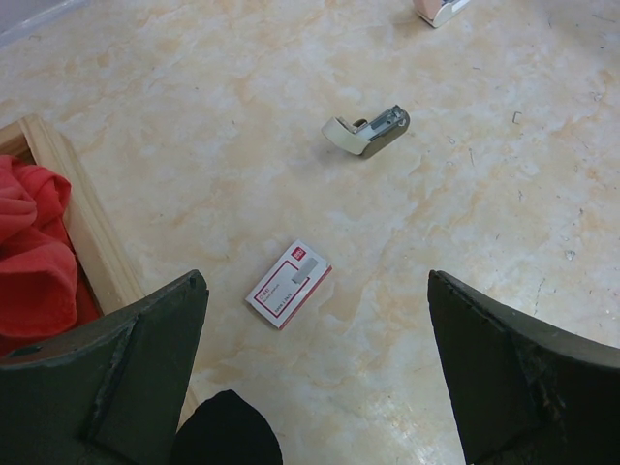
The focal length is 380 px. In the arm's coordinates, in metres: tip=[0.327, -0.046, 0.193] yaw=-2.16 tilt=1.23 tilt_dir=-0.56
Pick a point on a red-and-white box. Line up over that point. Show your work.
Red-and-white box: pixel (300, 270)
Spot straight below the gripper: (339, 330)
Error right in the picture ≈ -0.031 m
Error up in the picture ≈ 0.048 m
Picture right, in the arm's axes = (cos(yaw), sin(yaw)) = (cos(-2.16), sin(-2.16)) = (-0.556, -0.831)
Picture up, in the arm's axes = (-sin(yaw), cos(yaw)) = (0.831, -0.556)
Move = error right × picture right + error up × picture up = -0.031 × (-0.556, -0.831) + 0.048 × (0.831, -0.556) = (0.057, -0.001) m
New position = tip + move = (0.327, -0.046) + (0.057, -0.001) = (0.384, -0.047) m
Length of the move = √(0.057² + (-0.001)²) = 0.057 m
Lined up before moving (within 0.02 m)? 0.057 ≥ 0.02, so no
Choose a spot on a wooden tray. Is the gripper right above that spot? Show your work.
Wooden tray: pixel (29, 139)
Spot straight below the gripper: (339, 330)
Error right in the picture ≈ -0.262 m
Error up in the picture ≈ 0.156 m
Picture right, in the arm's axes = (cos(yaw), sin(yaw)) = (cos(-2.16), sin(-2.16)) = (-0.556, -0.831)
Picture up, in the arm's axes = (-sin(yaw), cos(yaw)) = (0.831, -0.556)
Move = error right × picture right + error up × picture up = -0.262 × (-0.556, -0.831) + 0.156 × (0.831, -0.556) = (0.275, 0.131) m
New position = tip + move = (0.327, -0.046) + (0.275, 0.131) = (0.602, 0.085) m
Length of the move = √(0.275² + 0.131²) = 0.305 m
Lined up (within 0.02 m)? 0.305 ≥ 0.02, so no
